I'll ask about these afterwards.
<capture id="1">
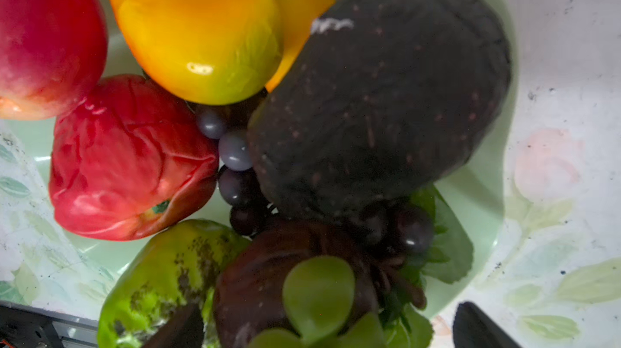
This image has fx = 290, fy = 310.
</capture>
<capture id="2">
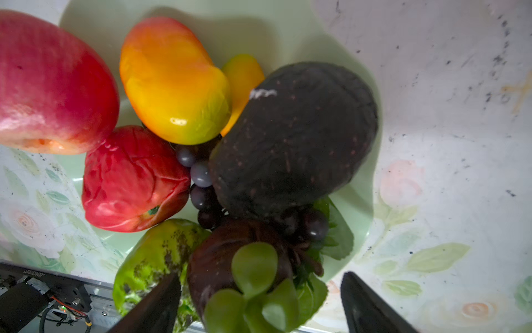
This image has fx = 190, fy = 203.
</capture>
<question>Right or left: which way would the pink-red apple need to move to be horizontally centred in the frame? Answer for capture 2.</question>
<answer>Right</answer>
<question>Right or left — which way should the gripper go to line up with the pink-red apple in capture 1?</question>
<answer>Left</answer>
